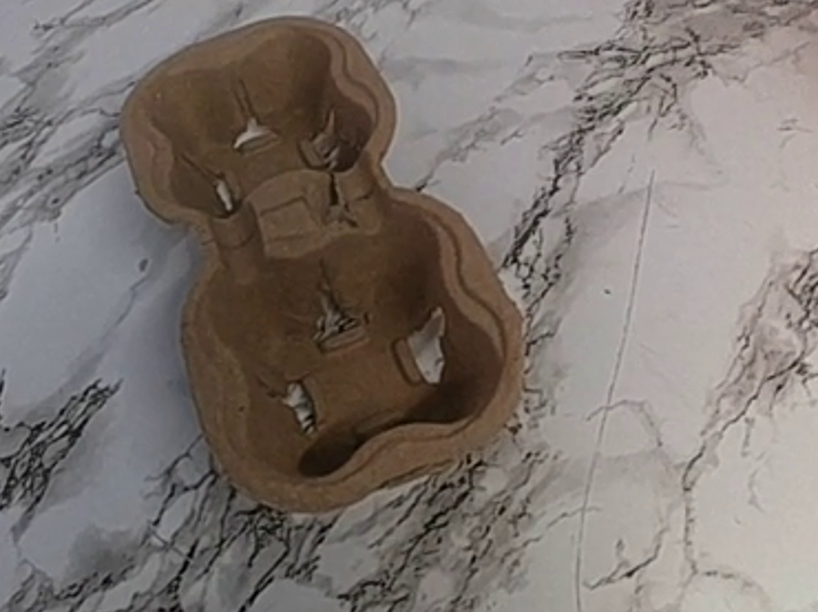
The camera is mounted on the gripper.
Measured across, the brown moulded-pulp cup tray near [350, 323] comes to 3.7 inches.
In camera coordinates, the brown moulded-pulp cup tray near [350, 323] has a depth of 11.2 inches.
